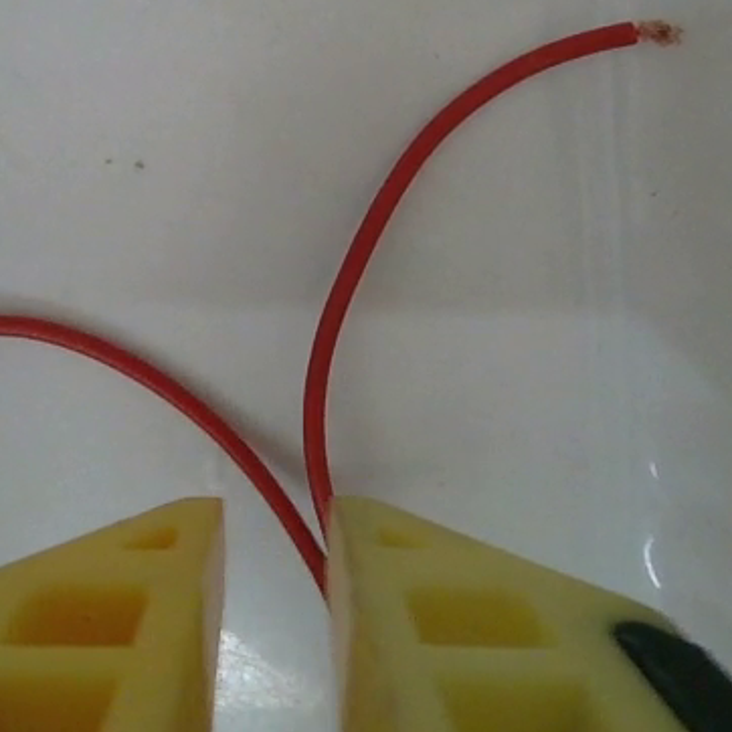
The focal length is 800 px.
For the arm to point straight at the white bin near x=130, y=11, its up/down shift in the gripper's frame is 5.3 centimeters up.
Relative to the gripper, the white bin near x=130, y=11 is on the left.
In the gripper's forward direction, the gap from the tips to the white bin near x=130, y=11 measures 4.6 centimeters.
